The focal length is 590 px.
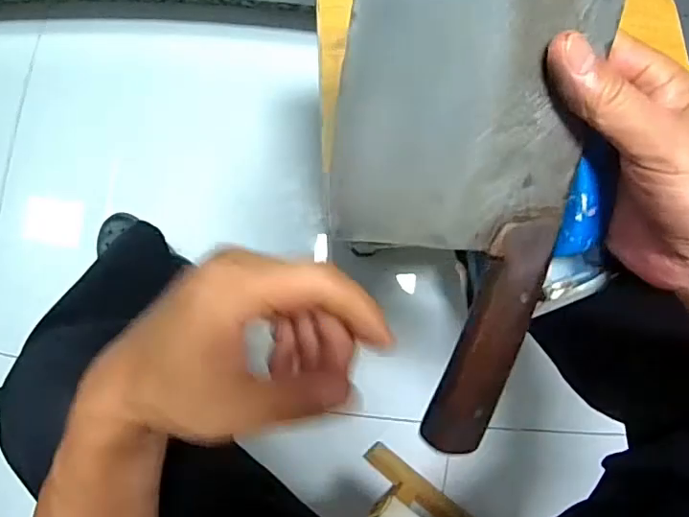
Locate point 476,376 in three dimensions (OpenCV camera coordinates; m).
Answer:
(0.059, 0.053, 0.258)

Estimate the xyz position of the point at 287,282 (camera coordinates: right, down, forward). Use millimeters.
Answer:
(-24, 10, 246)

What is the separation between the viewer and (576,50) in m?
0.202

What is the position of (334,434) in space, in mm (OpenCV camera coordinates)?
(-16, 259, 845)

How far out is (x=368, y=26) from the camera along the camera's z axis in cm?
19.6

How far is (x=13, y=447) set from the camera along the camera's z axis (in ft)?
1.254

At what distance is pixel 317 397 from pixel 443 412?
63 mm

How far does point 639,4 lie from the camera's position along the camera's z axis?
493mm

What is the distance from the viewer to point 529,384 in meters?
0.882

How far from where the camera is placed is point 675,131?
192 mm

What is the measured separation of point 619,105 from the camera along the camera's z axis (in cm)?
20.1

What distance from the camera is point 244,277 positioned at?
24.7 centimetres

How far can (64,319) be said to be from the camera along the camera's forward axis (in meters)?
0.453
